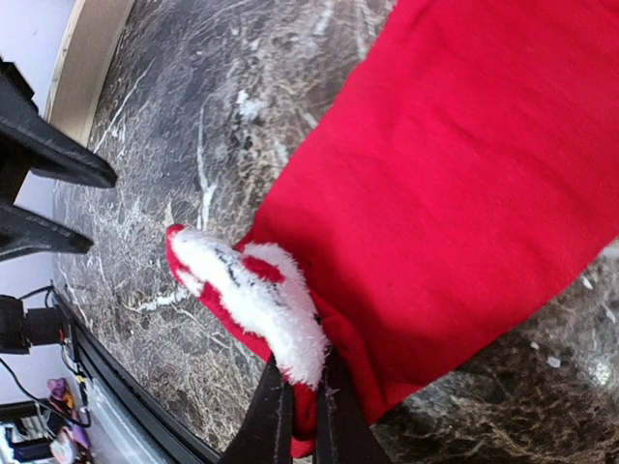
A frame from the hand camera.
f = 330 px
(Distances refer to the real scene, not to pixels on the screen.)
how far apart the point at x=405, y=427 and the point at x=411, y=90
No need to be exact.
About 9 cm
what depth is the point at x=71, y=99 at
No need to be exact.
About 28 cm
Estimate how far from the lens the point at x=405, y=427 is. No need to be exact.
About 8 cm
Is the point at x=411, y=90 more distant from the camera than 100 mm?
No
